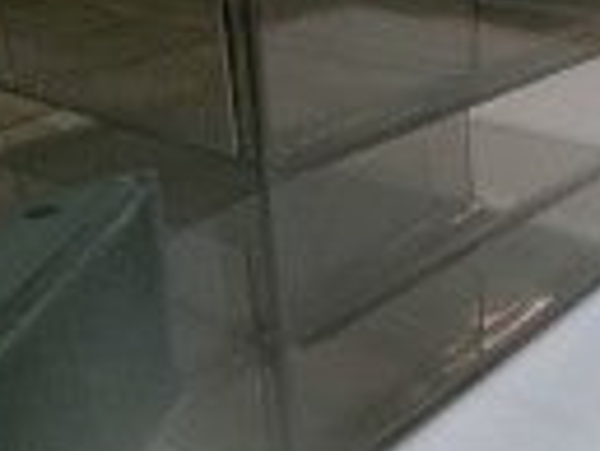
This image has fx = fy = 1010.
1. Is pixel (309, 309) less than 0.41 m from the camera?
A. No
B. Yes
B
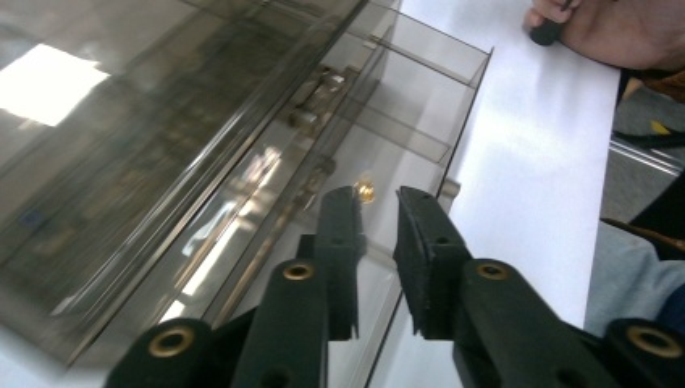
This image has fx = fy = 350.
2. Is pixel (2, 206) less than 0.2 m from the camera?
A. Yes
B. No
A
